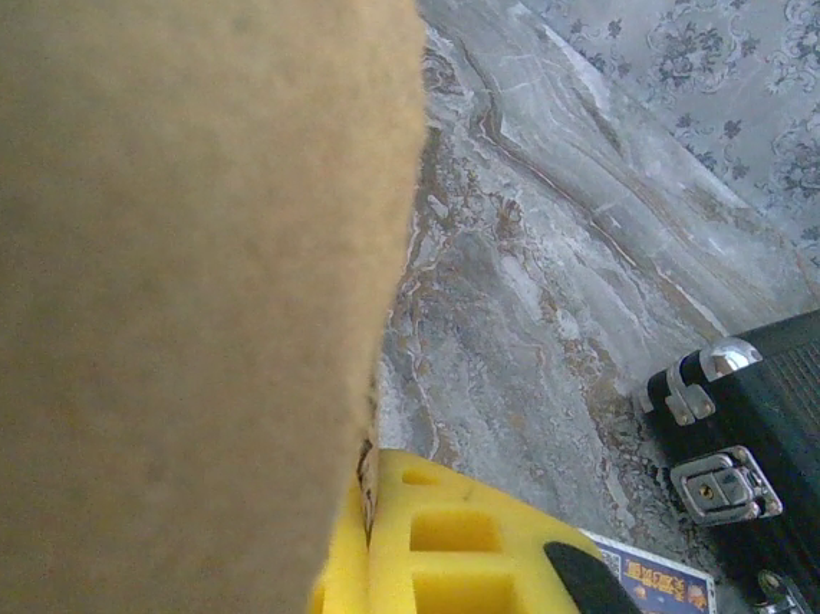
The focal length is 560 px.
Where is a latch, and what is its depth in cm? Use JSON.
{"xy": [723, 485], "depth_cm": 22.1}
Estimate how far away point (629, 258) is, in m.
0.327
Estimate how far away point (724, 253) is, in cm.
34.8
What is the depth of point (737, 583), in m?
0.235
